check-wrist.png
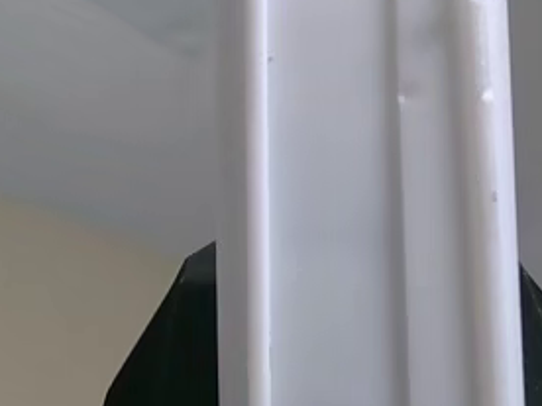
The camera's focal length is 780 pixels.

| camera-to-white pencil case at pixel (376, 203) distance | 3.0 inches |
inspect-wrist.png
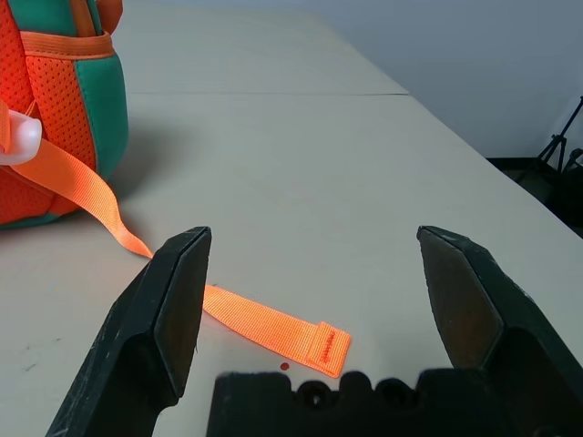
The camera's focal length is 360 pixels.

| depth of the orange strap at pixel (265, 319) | 7.7 inches |
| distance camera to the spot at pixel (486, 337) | 3.2 inches |
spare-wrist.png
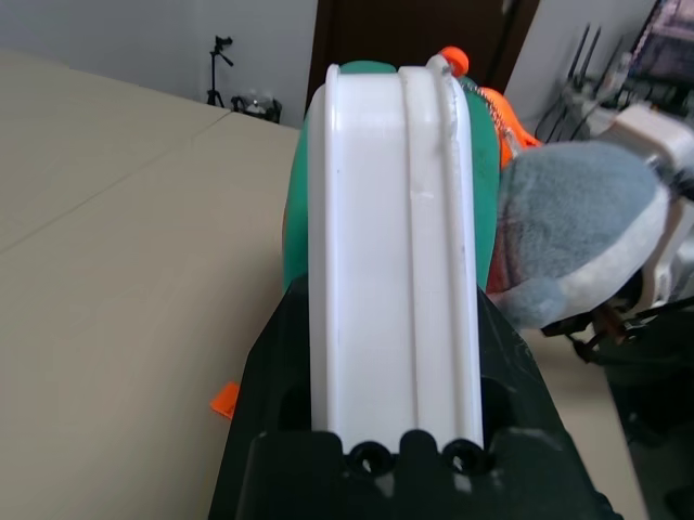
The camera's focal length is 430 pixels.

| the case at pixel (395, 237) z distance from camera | 2.9 inches |
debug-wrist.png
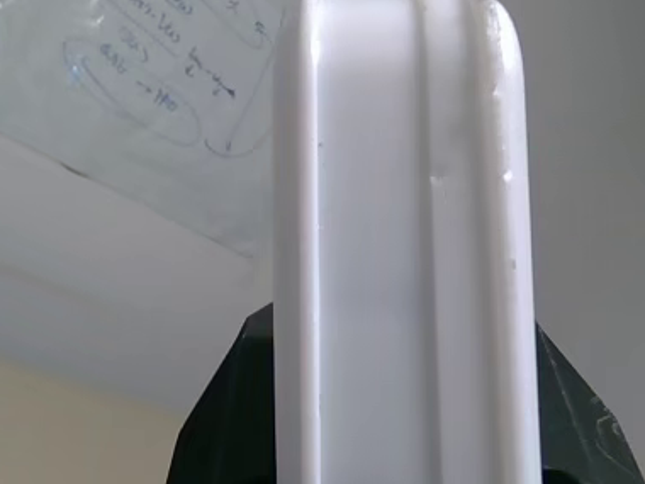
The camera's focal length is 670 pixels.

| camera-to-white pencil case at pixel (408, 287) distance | 2.9 inches |
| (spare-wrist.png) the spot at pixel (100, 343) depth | 12.6 inches |
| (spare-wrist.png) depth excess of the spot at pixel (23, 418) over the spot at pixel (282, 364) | 7.2 inches |
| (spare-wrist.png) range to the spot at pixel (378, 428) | 2.8 inches |
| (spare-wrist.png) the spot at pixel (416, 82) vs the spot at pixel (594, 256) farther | the spot at pixel (594, 256) |
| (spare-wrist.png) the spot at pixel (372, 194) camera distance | 3.0 inches |
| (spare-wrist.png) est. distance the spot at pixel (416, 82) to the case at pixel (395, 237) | 1.2 inches |
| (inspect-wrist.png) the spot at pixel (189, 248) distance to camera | 4.1 inches |
